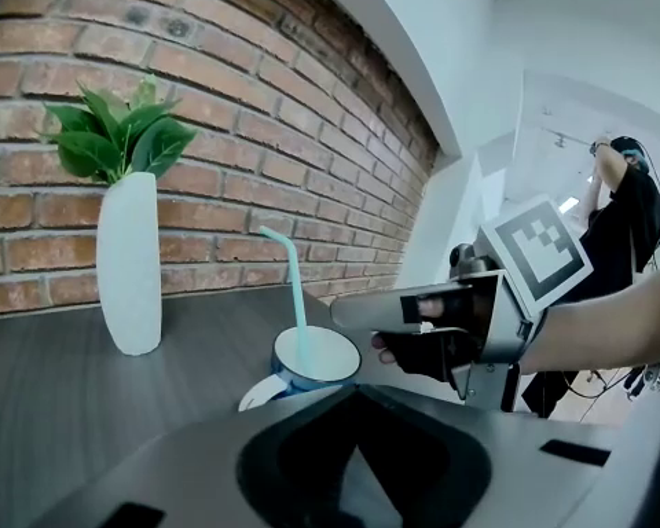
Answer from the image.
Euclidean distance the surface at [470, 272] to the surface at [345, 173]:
524 millimeters
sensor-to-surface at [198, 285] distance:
379 millimeters
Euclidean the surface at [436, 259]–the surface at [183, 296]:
990 millimeters
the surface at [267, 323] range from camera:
351 millimeters
